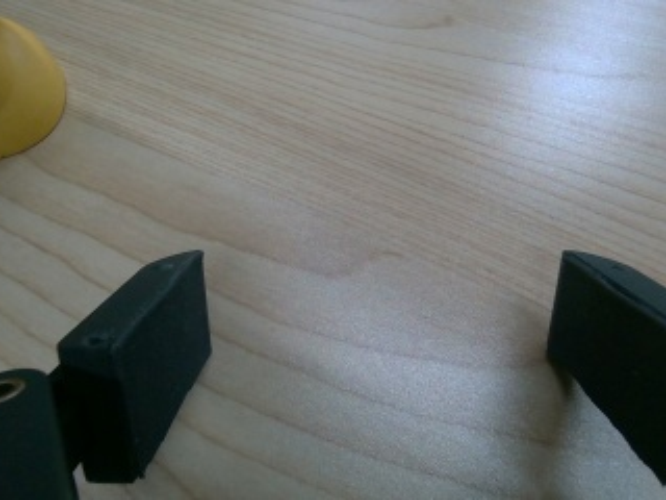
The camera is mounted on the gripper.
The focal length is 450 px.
Input: Let me know the depth of pixel column 463, row 317.
A. 0.212m
B. 0.404m
C. 0.111m
D. 0.058m
Output: C
Input: Can you tell me which is farther away, pixel column 184, row 251 or pixel column 59, row 96?
A. pixel column 184, row 251
B. pixel column 59, row 96
Output: B
Input: what depth is pixel column 654, row 59 at
A. 0.042m
B. 0.079m
C. 0.150m
Output: C
Input: how far is pixel column 184, row 251 from pixel column 504, row 361 in real life
A. 0.086m
B. 0.042m
Output: A
Input: Checking: how far is pixel column 234, row 480 from my camera right now?
A. 0.185m
B. 0.096m
C. 0.050m
Output: B
Input: depth of pixel column 504, row 361
A. 0.048m
B. 0.071m
C. 0.106m
D. 0.033m
Output: C
Input: Tell me how far it is between pixel column 654, row 59 and pixel column 463, row 317.
A. 0.259m
B. 0.566m
C. 0.119m
Output: C
